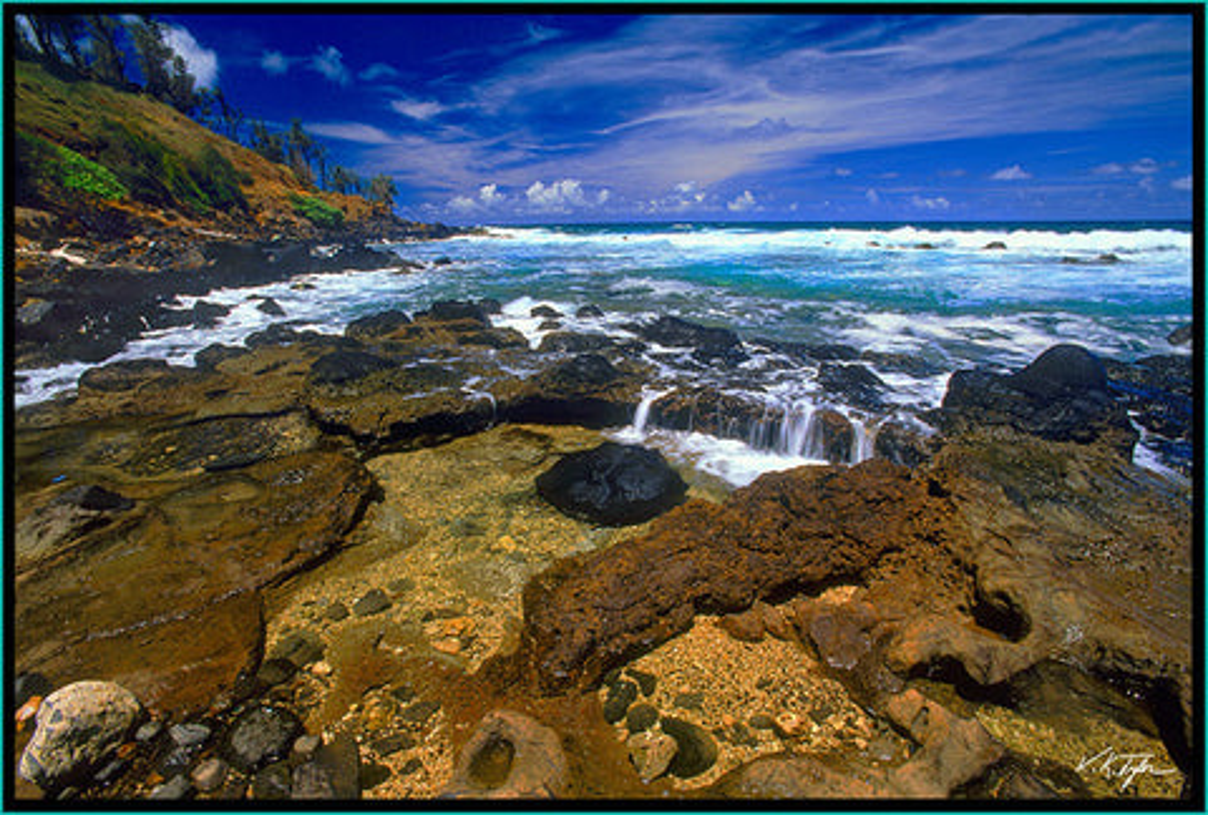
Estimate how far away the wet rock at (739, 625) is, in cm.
304.4
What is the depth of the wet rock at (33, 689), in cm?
260.0
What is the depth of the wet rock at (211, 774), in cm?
222.0
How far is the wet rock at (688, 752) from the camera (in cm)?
231.4
